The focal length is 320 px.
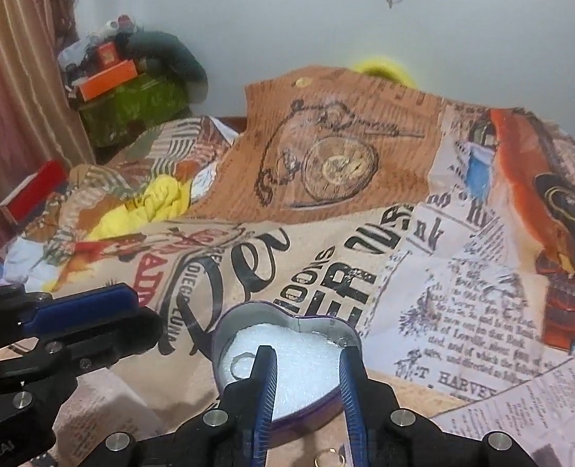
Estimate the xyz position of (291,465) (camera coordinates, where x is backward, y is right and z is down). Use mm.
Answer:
(-158, 1, 140)

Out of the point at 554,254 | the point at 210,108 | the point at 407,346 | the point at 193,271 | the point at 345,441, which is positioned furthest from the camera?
the point at 210,108

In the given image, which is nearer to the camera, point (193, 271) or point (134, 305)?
point (134, 305)

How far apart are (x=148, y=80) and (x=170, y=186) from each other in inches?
43.13

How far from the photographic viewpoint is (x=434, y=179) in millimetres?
411

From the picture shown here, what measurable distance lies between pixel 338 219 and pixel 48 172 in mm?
1146

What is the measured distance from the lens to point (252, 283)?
12.22 inches

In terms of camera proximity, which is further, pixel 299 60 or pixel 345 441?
pixel 299 60

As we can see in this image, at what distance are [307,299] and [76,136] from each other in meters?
1.803

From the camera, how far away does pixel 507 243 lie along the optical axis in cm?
32.3

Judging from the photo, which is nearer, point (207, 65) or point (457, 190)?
point (457, 190)

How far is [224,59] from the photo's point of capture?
1.442 m

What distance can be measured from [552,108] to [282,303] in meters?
1.395

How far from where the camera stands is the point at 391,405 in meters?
0.080

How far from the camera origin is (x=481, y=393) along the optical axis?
176mm

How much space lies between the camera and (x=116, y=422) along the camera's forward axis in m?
0.181

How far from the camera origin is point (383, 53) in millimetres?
1146

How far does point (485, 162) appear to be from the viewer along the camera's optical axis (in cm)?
49.1

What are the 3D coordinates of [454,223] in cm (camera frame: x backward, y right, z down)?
(-33.6, 19.1, -1.7)

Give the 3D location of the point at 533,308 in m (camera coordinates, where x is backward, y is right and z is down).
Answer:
(-0.215, 0.214, 0.058)

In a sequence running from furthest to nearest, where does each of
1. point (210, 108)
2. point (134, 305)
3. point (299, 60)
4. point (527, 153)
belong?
1. point (210, 108)
2. point (299, 60)
3. point (527, 153)
4. point (134, 305)

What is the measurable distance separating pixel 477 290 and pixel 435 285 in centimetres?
4.0

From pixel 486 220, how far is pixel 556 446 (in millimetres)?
275
